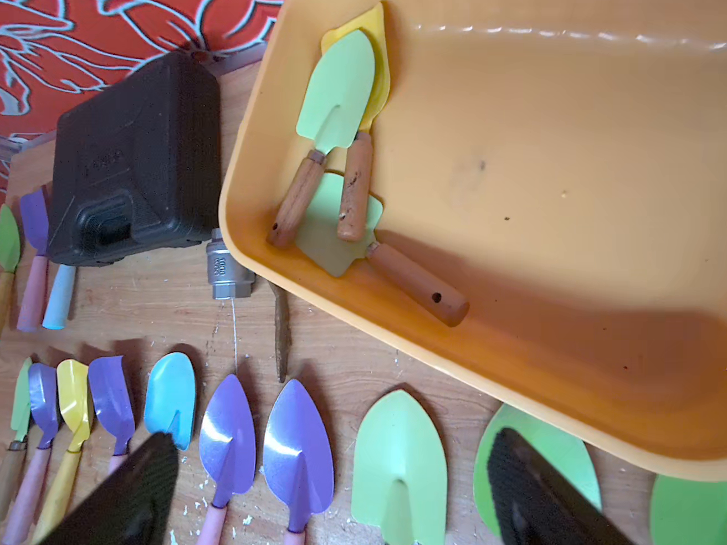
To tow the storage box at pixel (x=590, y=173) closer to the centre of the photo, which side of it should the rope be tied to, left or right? left
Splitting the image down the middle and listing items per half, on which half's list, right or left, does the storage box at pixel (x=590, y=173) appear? right
